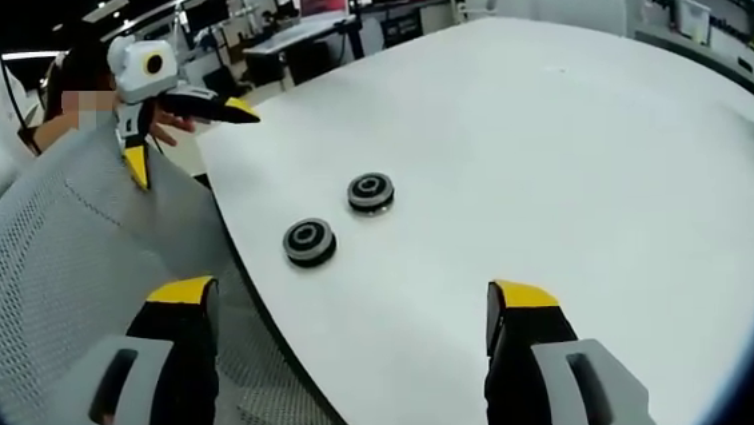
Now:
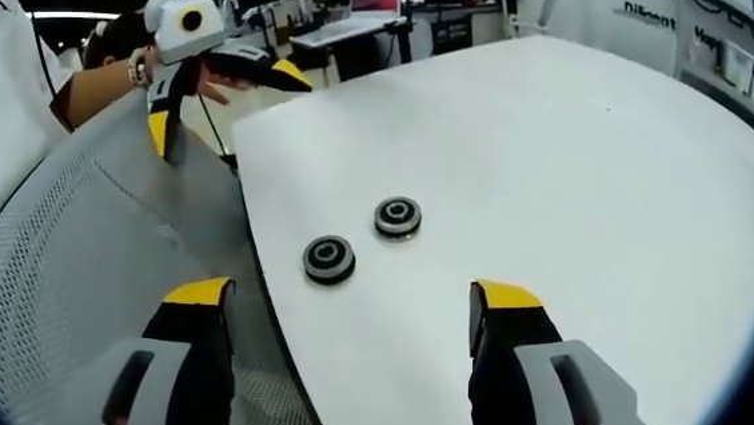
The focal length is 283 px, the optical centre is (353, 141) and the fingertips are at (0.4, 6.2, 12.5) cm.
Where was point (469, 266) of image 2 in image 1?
[449, 239]
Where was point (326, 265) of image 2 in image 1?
[306, 246]
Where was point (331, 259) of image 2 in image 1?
[311, 241]
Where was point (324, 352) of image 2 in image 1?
[319, 333]
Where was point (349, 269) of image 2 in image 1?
[330, 248]
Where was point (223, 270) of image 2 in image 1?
[205, 272]
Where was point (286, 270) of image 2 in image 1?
[267, 260]
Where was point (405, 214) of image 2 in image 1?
[376, 187]
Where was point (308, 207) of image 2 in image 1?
[282, 198]
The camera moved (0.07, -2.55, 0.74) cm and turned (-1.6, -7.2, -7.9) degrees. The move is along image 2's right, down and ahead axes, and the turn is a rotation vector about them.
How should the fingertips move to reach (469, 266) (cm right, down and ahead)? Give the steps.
Match in image 1: (449, 239)
Lens distortion: too large to triangulate
Depth by eye ≈ 19.5 cm
Right of the camera ≈ 9.1 cm
Down from the camera ≈ 9.9 cm
From the fingertips = (right, down, depth) - fingertips = (9.1, 9.9, 19.5) - (0.4, 6.2, 12.5) = (8.7, 3.7, 7.0) cm
Between the fingers? no
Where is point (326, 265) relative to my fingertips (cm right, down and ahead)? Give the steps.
Match in image 1: (306, 246)
Lens distortion: too large to triangulate
Depth by eye ≈ 21.0 cm
Right of the camera ≈ -2.2 cm
Down from the camera ≈ 9.9 cm
From the fingertips = (right, down, depth) - fingertips = (-2.2, 9.9, 21.0) - (0.4, 6.2, 12.5) = (-2.6, 3.7, 8.5) cm
Between the fingers? no
